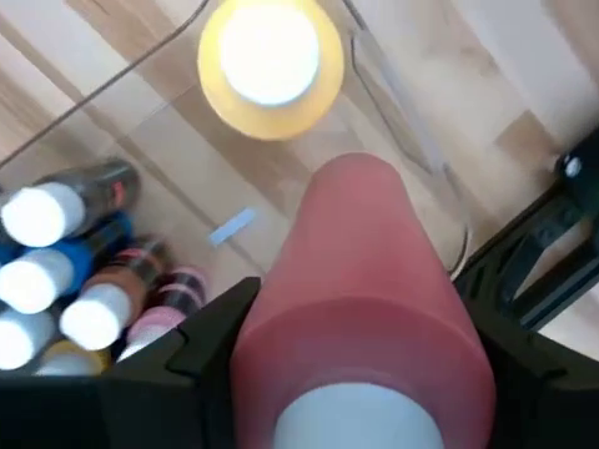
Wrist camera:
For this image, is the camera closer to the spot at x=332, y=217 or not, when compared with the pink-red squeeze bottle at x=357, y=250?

nope

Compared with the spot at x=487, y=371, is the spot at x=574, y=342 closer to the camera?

nope

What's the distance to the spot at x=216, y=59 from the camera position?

12.9 centimeters

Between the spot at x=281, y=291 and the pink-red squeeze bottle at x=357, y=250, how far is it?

1.8 centimeters

